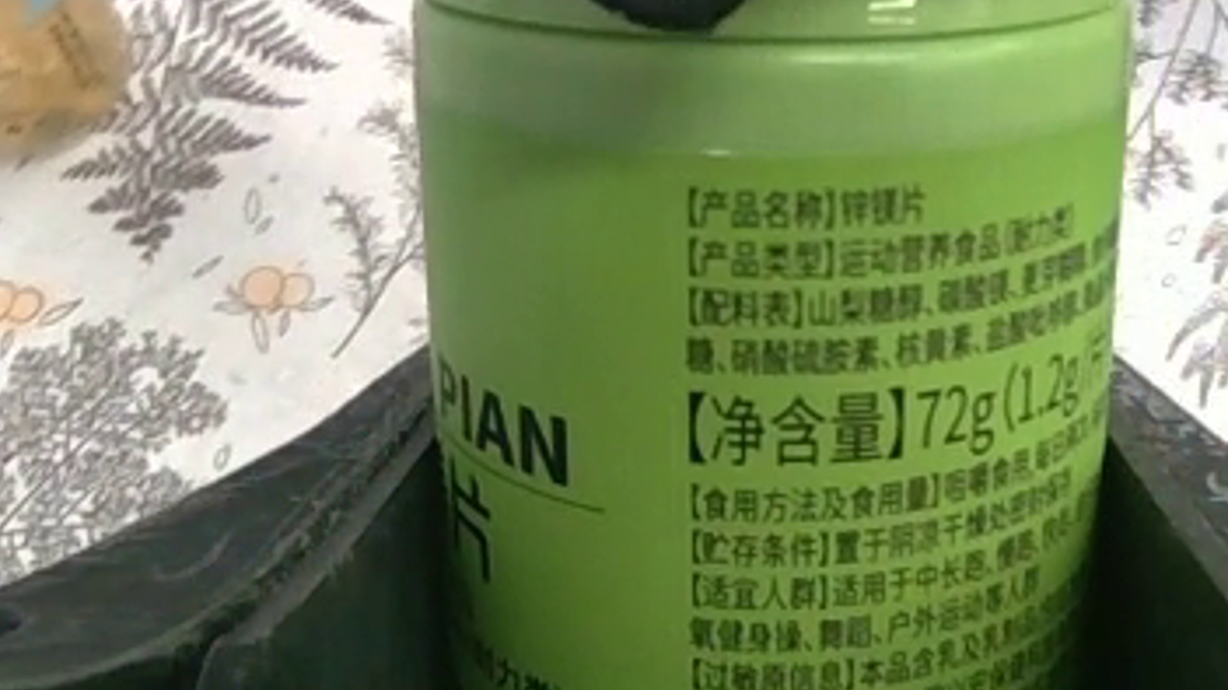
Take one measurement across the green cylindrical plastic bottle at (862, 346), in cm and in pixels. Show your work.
True span ~ 4.5 cm
Opposite edges: (432, 344), (1110, 348)
Span in the image = sqrt((1110 - 432)**2 + (348 - 344)**2) = 678 px
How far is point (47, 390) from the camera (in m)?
0.330
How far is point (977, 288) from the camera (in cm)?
8.9
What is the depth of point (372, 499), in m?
0.099
